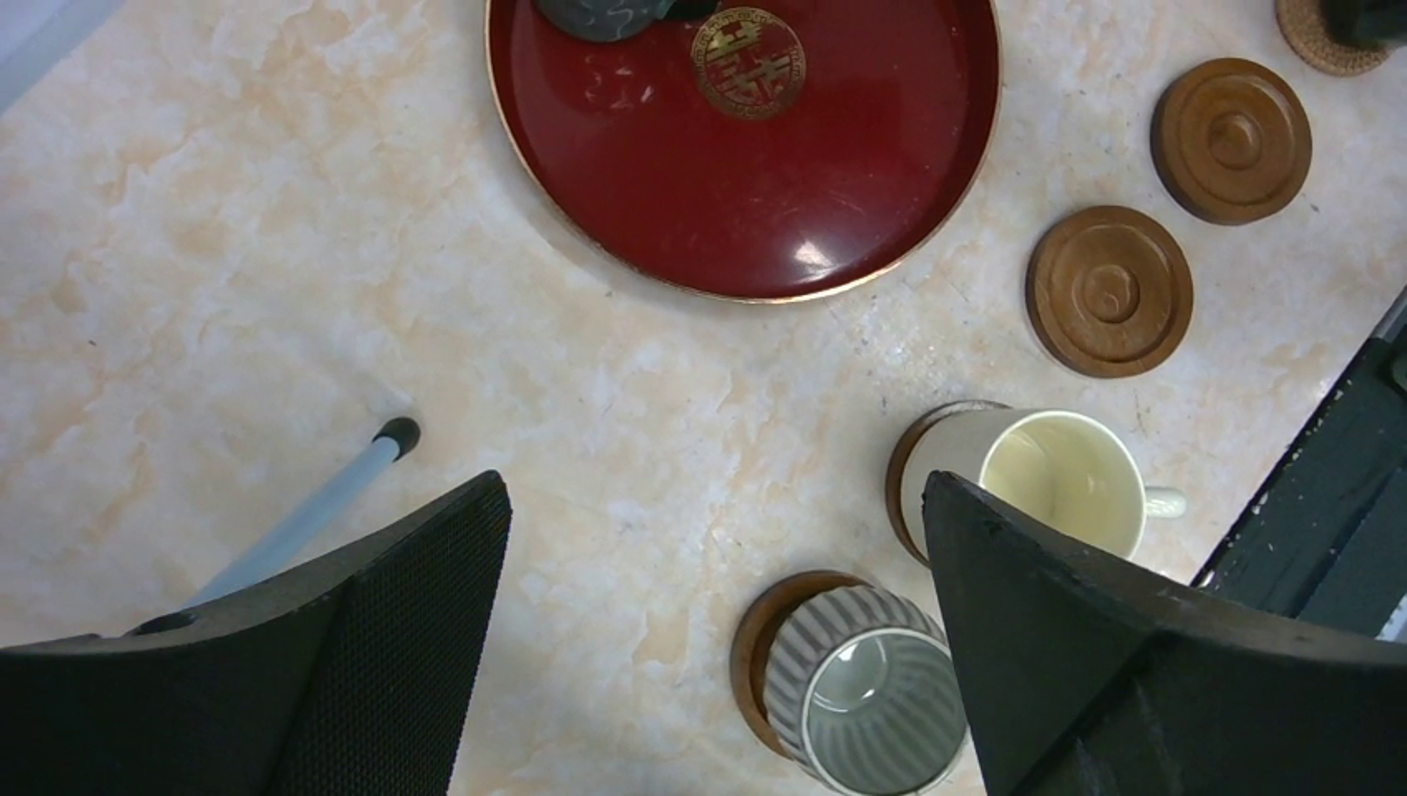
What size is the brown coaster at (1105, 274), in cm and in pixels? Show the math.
Real span ≈ 10.8 cm
Edge pixels: (1110, 206), (1110, 377)
Span in pixels = 377 - 206 = 171 px
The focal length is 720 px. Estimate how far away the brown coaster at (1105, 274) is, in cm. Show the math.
Distance from the camera = focal length * real span / span in pixels = 720 * 10.8 / 171 = 45.5 cm
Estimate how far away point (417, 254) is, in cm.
40.5
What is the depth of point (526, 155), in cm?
39.6
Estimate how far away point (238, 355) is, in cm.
39.0
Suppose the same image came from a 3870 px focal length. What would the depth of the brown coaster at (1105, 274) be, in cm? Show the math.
Distance from the camera = focal length * real span / span in pixels = 3870 * 10.8 / 171 = 244.4 cm
